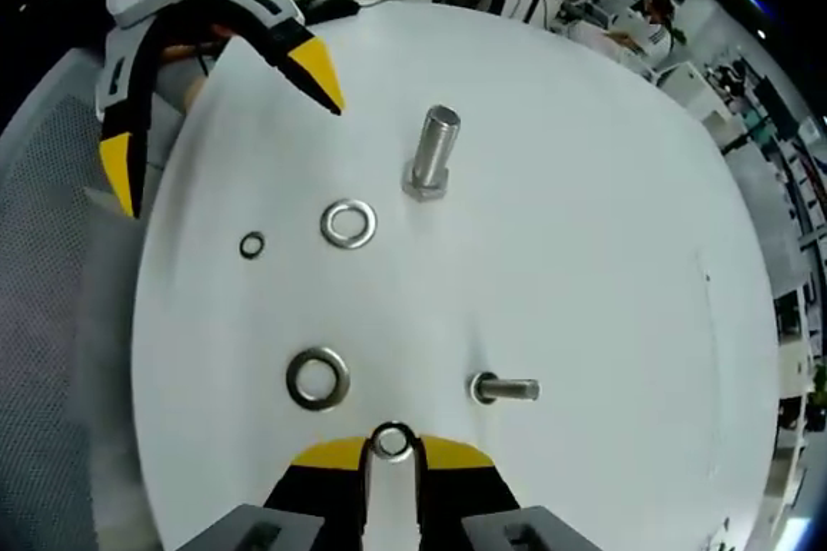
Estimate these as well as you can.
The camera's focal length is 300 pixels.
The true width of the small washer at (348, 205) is three centimetres.
